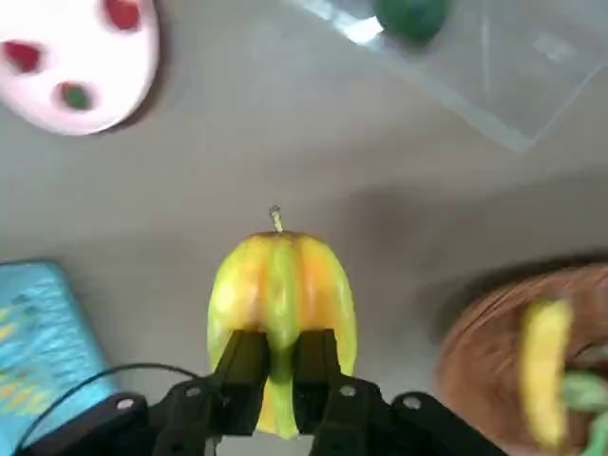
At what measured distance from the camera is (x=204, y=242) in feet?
1.489

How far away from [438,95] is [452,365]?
0.290 metres

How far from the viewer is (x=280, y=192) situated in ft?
1.364

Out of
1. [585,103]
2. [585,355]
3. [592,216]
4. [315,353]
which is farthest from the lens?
[585,355]

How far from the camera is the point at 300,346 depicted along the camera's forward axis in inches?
5.16

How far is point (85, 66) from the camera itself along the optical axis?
0.381 metres

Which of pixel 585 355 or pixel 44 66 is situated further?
pixel 585 355

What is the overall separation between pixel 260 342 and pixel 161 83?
35.0cm

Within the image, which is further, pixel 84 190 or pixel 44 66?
pixel 84 190

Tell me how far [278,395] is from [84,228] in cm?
43.5

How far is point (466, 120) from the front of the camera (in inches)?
14.20

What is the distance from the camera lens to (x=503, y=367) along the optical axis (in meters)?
0.435

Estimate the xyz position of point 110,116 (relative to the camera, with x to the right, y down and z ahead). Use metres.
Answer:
(-0.212, -0.125, 0.394)

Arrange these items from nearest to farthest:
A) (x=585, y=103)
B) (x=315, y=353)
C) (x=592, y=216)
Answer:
(x=315, y=353), (x=585, y=103), (x=592, y=216)

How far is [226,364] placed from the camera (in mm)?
117

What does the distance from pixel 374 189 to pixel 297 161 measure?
0.291 ft

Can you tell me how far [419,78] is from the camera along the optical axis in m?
0.352

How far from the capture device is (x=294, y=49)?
358mm

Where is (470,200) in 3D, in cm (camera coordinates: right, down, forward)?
(17.5, -3.3, 39.0)

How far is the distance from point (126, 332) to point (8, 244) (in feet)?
0.646

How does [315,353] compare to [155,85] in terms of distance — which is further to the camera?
[155,85]

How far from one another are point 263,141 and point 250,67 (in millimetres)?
74

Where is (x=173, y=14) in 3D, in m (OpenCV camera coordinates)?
(-0.132, -0.215, 0.360)
